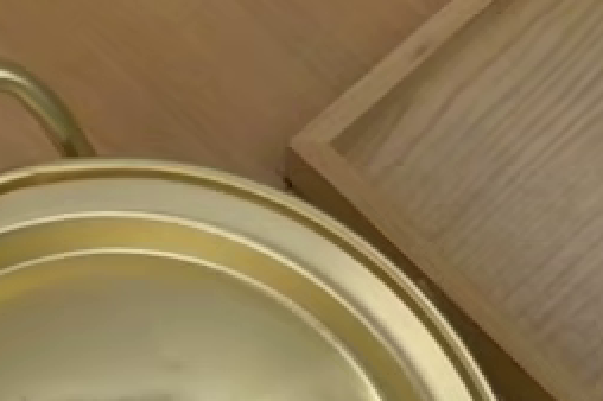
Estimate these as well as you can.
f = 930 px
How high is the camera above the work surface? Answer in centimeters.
~25.7 centimeters
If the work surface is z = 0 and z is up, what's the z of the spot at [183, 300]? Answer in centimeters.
~7.1 centimeters
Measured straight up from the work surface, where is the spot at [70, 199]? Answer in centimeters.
~7.6 centimeters
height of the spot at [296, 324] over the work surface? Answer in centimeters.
~6.9 centimeters
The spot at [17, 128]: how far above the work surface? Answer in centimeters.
~0.0 centimeters
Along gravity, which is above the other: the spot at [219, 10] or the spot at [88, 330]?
the spot at [88, 330]
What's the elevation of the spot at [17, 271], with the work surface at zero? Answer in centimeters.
~7.4 centimeters
